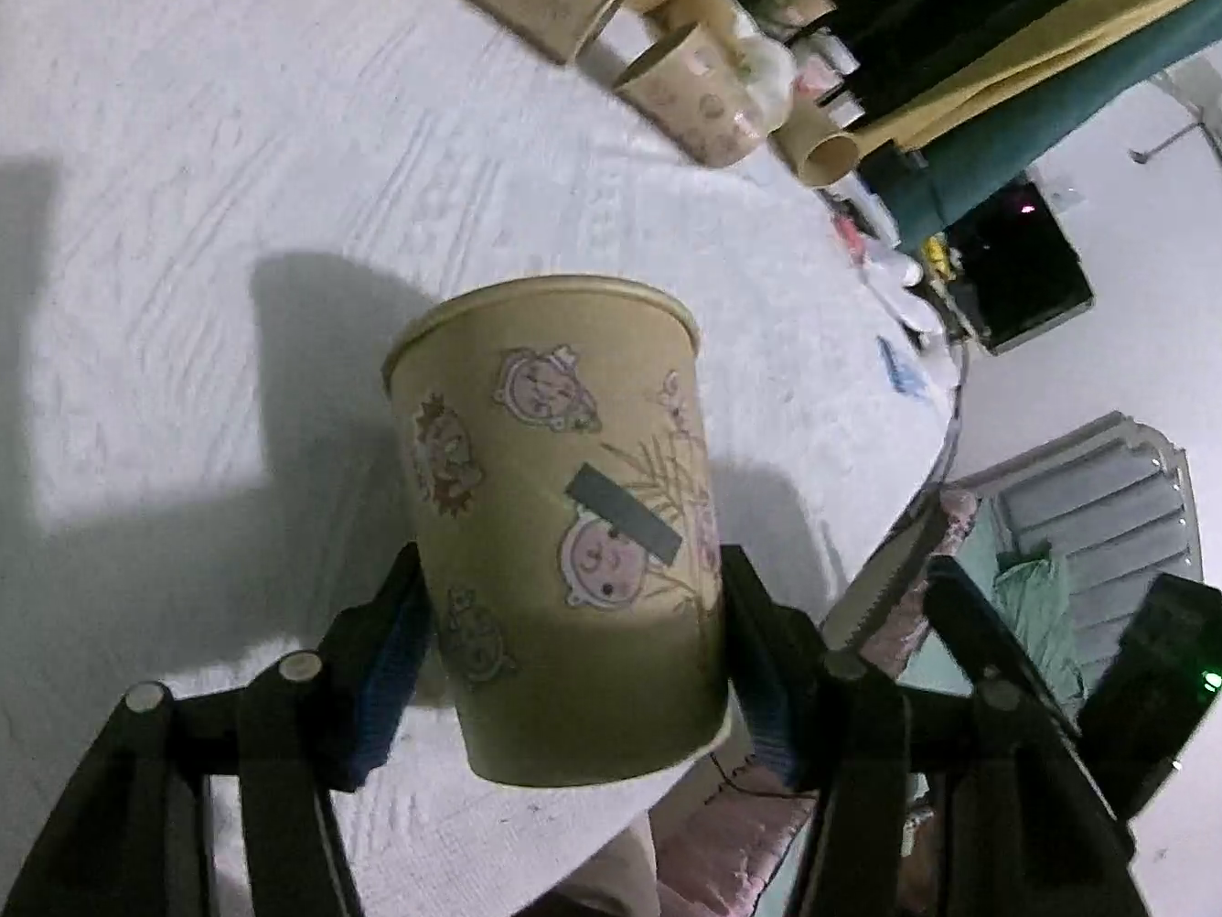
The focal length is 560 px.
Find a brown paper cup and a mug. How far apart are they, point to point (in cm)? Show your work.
Brown paper cup: pixel (579, 626), depth ≈ 8.3 cm
Mug: pixel (680, 80), depth ≈ 28.3 cm
Difference across the image ≈ 23.4 cm
Depth difference = 28.3 - 8.3 = 20.0 cm
Straight-line distance = sqrt(difference across the image^2 + depth difference^2) = sqrt(23.4^2 + 20.0^2) = 30.8 cm
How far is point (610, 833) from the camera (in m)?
0.13
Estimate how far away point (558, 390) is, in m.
0.09
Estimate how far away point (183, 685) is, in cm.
8.8
